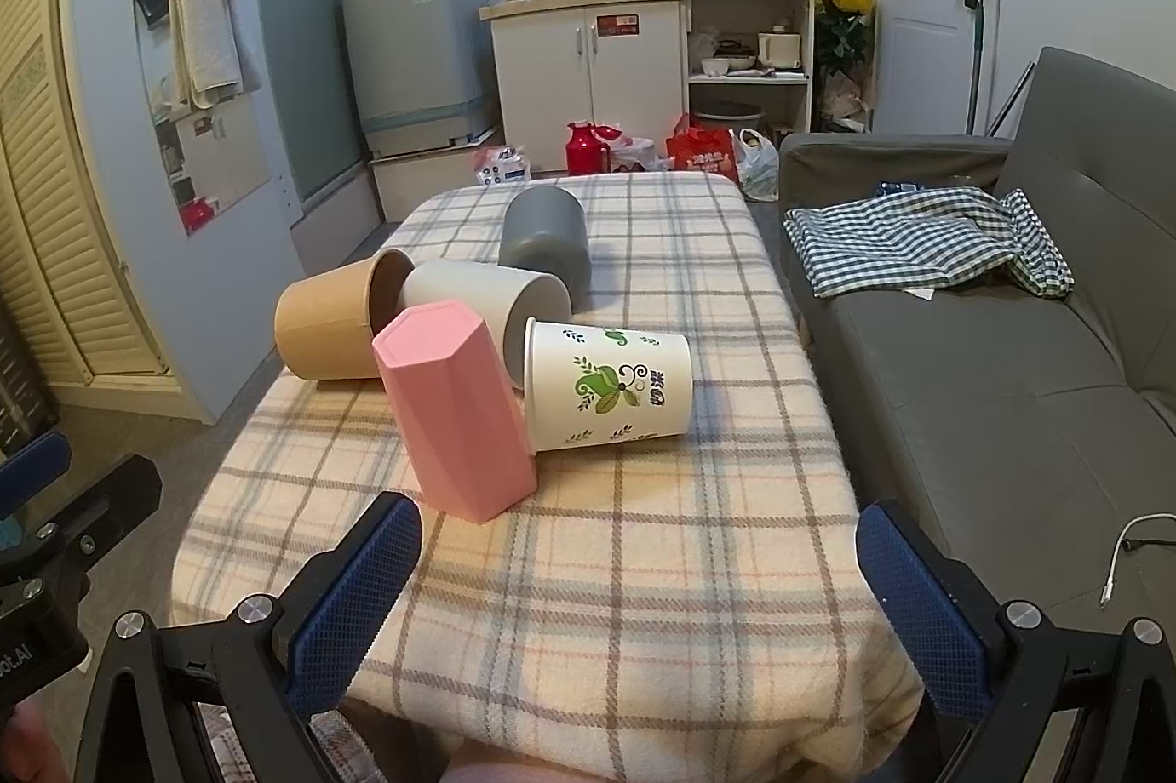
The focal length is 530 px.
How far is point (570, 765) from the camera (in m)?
0.15
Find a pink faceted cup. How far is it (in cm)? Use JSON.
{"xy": [459, 411], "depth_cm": 20.9}
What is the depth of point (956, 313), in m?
0.70
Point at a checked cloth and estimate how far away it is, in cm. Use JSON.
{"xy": [923, 241], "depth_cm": 80.0}
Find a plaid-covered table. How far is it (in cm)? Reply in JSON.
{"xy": [642, 594], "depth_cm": 20.8}
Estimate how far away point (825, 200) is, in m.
1.02
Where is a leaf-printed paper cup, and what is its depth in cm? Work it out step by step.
Pixel: (612, 385)
Opposite edges: (523, 386), (693, 386)
Size in pixels = 693 - 523 = 170 px
Real size: about 8.1 cm
Depth = focal length * real size / size in pixels = 530 * 8.1 / 170 = 25.3 cm
